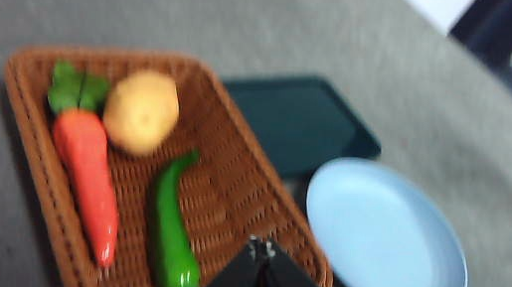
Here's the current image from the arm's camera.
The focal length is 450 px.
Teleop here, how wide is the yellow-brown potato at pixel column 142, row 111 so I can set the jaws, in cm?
roughly 6.5cm
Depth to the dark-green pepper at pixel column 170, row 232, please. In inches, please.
roughly 13.5in
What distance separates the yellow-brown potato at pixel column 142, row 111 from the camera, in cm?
roughly 38.1cm
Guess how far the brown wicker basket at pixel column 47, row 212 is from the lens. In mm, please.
roughly 299mm
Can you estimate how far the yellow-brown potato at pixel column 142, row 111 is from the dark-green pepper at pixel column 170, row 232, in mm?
roughly 108mm
